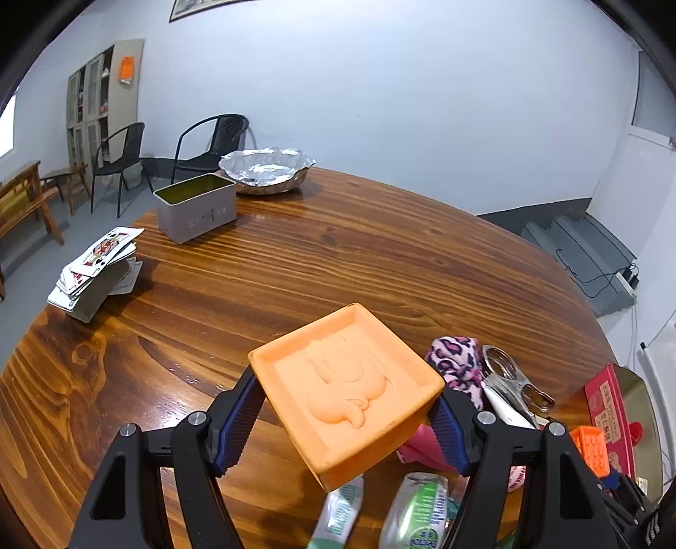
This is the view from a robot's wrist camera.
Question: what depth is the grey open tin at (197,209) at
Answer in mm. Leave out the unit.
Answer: 284

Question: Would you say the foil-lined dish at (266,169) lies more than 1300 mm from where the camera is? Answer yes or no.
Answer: no

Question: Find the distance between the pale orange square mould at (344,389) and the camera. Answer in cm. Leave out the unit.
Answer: 8.6

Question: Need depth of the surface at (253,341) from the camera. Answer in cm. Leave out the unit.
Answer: 21.5

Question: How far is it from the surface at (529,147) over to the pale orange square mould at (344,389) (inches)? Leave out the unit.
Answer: 77.8

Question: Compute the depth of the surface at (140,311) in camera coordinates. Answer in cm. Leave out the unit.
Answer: 20.4

